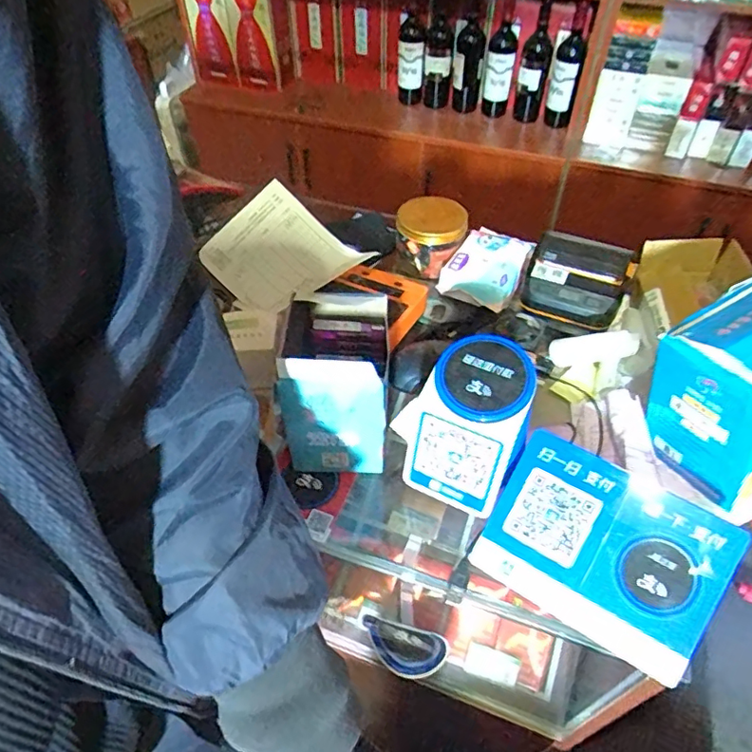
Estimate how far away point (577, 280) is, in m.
0.60
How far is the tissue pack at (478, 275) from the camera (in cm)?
65.0
